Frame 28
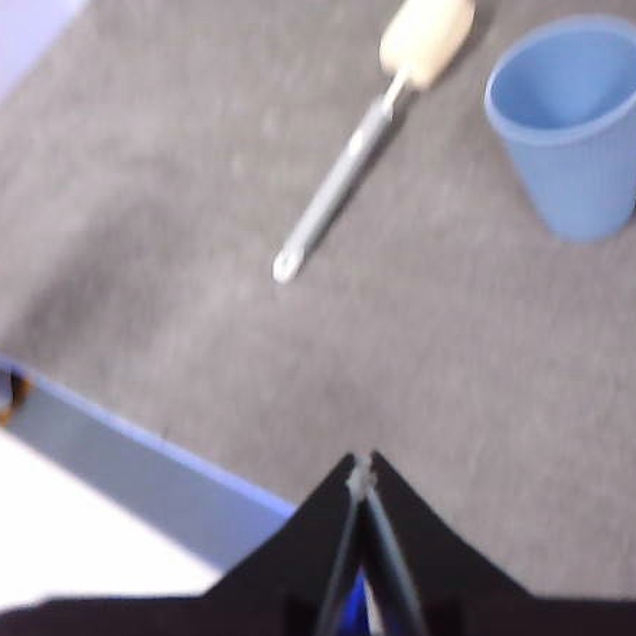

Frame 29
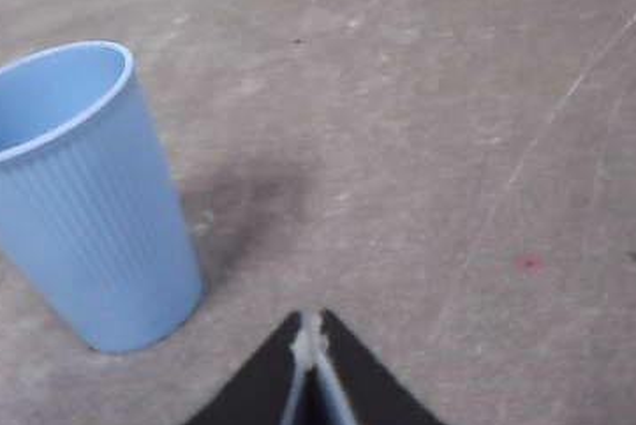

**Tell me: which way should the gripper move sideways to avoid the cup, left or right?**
right

